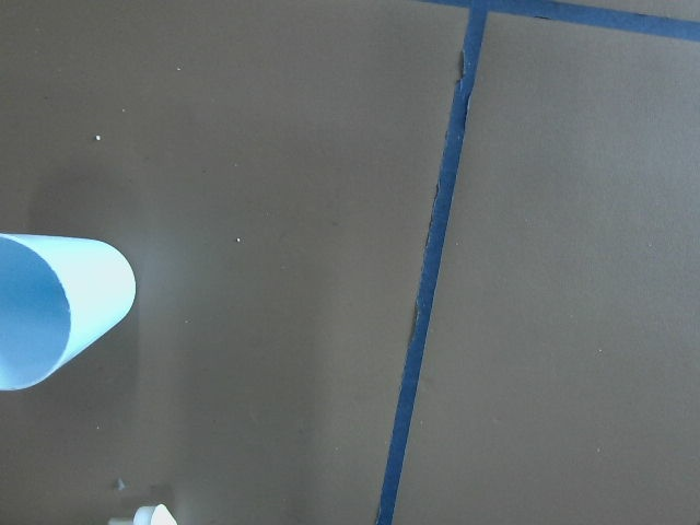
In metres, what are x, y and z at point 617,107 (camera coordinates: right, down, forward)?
(0.152, -0.088, 0.288)

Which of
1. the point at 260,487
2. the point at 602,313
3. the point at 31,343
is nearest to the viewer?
the point at 31,343

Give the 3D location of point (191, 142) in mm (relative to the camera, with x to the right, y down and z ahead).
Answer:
(-97, -72, 308)

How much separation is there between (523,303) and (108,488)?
0.298 metres

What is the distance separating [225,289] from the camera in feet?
1.041

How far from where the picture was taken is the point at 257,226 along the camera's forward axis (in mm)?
311

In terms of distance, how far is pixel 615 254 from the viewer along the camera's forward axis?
298mm

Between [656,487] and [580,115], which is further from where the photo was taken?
[656,487]

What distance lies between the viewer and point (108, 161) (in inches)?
12.30

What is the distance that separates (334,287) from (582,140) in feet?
0.554

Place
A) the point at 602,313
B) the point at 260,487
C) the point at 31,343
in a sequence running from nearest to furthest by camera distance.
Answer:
the point at 31,343 → the point at 602,313 → the point at 260,487

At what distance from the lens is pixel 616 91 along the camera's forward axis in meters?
0.287

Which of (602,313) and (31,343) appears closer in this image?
(31,343)

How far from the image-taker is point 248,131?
304 mm

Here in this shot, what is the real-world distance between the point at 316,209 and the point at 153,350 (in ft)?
0.459

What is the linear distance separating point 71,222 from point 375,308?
0.653 ft

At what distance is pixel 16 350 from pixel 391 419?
0.218m

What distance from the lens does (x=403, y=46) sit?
0.292m

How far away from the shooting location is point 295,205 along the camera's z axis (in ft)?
1.010

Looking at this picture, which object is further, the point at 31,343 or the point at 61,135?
the point at 61,135

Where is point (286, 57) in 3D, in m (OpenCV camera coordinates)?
(-0.038, -0.120, 0.298)

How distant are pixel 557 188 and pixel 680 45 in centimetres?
10.3

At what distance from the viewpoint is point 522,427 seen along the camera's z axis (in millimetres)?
315
